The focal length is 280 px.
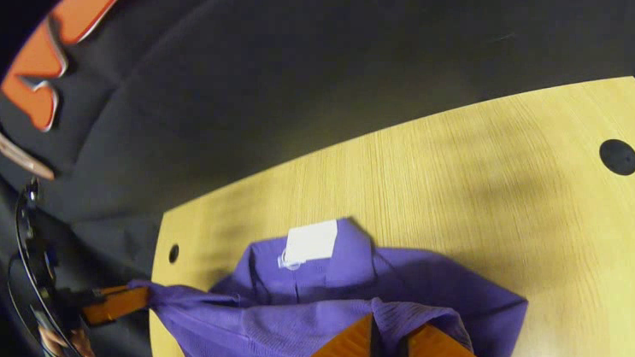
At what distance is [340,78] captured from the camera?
27.2 centimetres

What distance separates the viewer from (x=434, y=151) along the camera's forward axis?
32.7cm

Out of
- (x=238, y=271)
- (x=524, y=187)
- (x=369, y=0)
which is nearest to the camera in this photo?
(x=369, y=0)

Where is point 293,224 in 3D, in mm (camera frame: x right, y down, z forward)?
(-36, 73, 392)

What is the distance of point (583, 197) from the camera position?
186 millimetres

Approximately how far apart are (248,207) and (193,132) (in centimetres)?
18.8

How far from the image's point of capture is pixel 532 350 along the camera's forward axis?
0.141 metres

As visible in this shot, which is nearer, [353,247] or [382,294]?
[382,294]

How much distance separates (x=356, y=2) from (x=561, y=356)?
1.287 ft

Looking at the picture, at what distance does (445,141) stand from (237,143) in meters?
0.288

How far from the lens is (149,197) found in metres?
0.537

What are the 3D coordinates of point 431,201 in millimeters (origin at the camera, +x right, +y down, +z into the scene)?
(128, 30, 292)

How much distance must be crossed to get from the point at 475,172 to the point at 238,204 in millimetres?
395

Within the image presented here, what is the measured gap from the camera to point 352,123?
36.6 cm

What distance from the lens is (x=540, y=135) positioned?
25.1 centimetres

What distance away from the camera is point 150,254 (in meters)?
0.631

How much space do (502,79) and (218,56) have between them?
1.036 feet

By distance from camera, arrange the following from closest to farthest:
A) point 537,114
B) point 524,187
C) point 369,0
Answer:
point 369,0, point 524,187, point 537,114

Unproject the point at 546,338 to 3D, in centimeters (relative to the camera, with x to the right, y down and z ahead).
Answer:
(19.5, 16.3, 13.9)

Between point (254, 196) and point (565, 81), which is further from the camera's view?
point (254, 196)

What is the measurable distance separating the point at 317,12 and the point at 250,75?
100 millimetres

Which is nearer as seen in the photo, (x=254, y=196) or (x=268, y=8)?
(x=268, y=8)

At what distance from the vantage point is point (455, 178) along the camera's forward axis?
29.0 cm
